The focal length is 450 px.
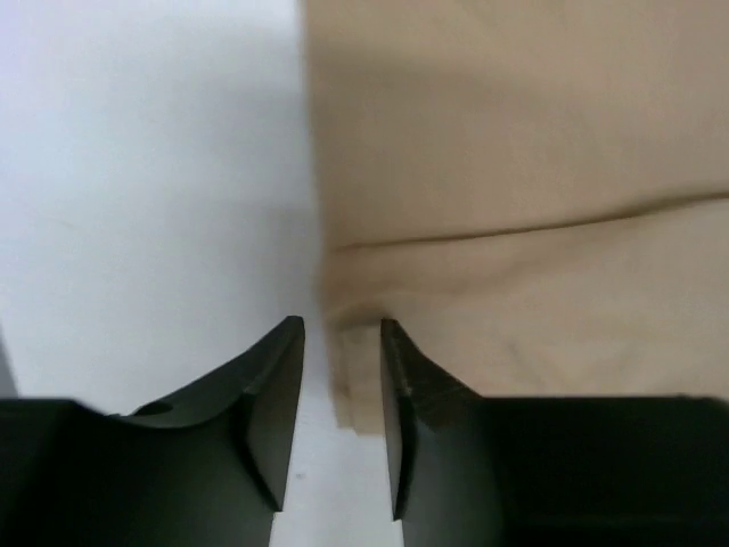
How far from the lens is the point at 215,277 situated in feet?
0.62

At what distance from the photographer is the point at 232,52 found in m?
0.15

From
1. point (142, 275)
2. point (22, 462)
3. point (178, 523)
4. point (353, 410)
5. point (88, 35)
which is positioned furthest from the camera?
point (353, 410)

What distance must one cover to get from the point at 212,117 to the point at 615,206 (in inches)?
5.84

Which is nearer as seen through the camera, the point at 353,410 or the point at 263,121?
the point at 263,121

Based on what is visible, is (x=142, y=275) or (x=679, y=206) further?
(x=142, y=275)

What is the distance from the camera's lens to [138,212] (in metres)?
0.18

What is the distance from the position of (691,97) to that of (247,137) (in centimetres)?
14.7

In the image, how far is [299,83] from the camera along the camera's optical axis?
0.487ft

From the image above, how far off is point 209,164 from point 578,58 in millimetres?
129

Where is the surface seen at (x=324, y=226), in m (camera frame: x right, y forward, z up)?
(-0.014, 0.174, 0.020)

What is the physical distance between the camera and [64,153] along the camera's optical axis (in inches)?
6.56

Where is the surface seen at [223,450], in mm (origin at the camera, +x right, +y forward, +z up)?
(-25, 83, -32)

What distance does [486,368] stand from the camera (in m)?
0.20

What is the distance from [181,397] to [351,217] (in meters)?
0.10

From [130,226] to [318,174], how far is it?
8.0cm

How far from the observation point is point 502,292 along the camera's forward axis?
18.3cm

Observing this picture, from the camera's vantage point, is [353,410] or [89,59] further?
[353,410]

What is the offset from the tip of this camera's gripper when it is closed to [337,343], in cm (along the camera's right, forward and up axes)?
(-0.4, 5.2, -1.2)

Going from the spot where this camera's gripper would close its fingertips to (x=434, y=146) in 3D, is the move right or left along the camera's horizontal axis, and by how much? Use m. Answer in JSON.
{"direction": "right", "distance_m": 0.032}

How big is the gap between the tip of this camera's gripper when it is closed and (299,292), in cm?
4.6

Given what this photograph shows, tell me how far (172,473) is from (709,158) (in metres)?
0.18

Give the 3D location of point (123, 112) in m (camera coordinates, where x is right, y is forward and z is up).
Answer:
(-0.084, 0.158, 0.059)

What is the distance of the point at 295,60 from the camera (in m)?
0.14

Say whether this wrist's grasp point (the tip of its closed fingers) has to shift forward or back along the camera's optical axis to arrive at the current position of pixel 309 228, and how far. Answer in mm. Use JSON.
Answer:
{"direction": "forward", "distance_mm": 25}

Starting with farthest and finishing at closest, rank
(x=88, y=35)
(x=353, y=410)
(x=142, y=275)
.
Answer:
(x=353, y=410) > (x=142, y=275) > (x=88, y=35)

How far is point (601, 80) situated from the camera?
0.467ft
